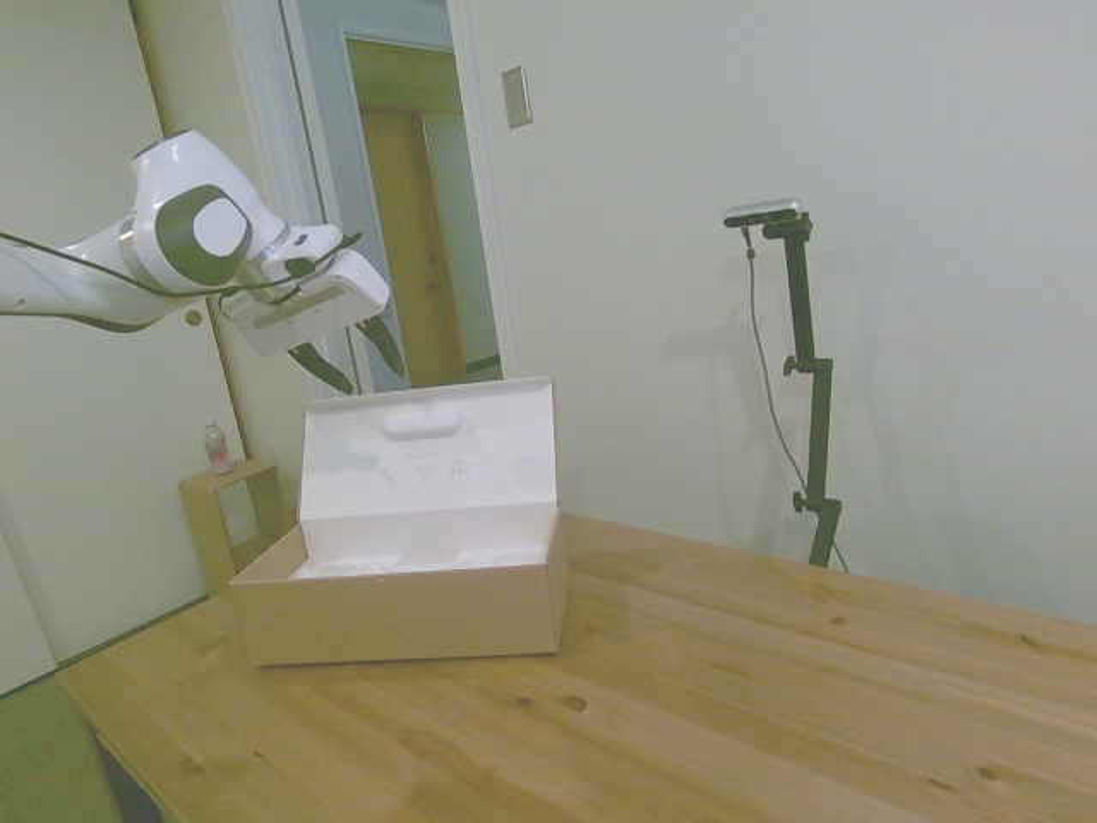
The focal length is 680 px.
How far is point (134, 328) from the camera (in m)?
0.695
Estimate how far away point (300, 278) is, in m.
0.745
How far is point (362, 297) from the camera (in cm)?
76.3
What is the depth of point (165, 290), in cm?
63.8
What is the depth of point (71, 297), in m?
0.630
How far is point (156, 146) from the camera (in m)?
0.647
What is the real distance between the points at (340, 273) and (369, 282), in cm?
3.5
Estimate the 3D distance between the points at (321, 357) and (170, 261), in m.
0.263
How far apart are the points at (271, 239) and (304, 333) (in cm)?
12.7
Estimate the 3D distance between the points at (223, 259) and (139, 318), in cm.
11.8
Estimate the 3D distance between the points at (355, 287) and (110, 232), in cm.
23.0
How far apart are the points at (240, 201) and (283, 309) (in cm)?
13.7
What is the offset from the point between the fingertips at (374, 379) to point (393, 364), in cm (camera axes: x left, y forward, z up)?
-3.4, -3.9, 1.7
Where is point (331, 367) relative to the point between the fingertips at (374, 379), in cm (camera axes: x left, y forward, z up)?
5.3, -0.8, 1.5
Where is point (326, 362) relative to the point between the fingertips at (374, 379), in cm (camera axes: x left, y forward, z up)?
5.8, -1.4, 2.1
